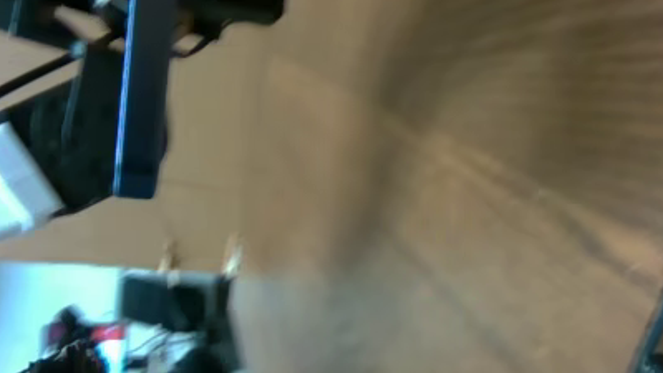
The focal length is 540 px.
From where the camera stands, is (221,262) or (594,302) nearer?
(594,302)

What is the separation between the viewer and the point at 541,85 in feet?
0.74

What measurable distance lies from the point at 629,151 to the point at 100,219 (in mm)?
784

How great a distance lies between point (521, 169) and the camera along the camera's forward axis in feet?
0.76

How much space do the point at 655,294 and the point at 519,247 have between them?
70 millimetres

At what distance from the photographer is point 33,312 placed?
338.3 cm

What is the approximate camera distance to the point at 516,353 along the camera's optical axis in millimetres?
225

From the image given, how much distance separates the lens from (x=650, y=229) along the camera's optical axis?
0.17 metres

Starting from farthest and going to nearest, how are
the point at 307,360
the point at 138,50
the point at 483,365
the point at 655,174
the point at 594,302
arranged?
the point at 307,360
the point at 483,365
the point at 594,302
the point at 655,174
the point at 138,50

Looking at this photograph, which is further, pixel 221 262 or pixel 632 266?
pixel 221 262

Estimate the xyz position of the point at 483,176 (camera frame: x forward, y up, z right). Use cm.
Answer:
(26.0, 0.5, 7.5)

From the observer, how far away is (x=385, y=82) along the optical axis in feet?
1.27

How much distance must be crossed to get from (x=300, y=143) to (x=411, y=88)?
0.27m

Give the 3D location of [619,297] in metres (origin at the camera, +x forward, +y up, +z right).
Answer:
(0.177, -0.038, 0.099)

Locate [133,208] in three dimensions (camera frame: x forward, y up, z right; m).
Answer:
(0.833, -0.032, -0.295)

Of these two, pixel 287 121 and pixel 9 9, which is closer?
pixel 9 9

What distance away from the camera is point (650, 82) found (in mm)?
172

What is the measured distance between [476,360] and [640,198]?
0.12 meters

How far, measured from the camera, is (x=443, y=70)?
1.011 feet

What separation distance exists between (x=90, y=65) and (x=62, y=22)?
0.03 metres

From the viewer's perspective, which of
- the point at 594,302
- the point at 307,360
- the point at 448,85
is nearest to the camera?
the point at 594,302

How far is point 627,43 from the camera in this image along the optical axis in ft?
0.60

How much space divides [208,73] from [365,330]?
0.56 metres
